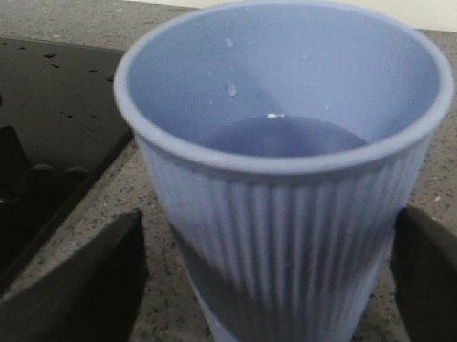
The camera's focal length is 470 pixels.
Question: how much the gripper must go left-right, up-down and front-back for touching the light blue cup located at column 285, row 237 (centimeters)?
Answer: 0.1 right; 1.6 up; 2.0 back

